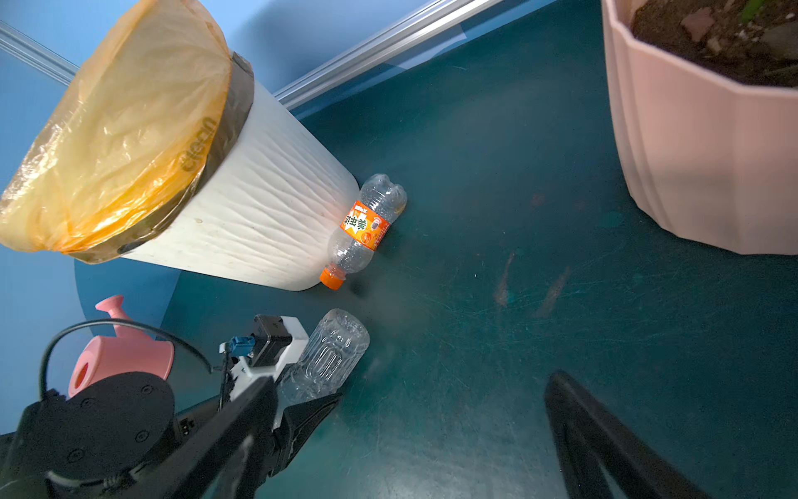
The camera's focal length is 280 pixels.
If the bottle seen at [378, 208] tows the pink watering can seen at [126, 352] behind it, which way is the pair heading in the image, left or right? Return JSON. -> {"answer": "right"}
Tap the bottle seen at [378, 208] on its side farthest from the pink watering can seen at [126, 352]. Does it scoot left or right as the camera sees it? Return JSON. -> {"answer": "left"}
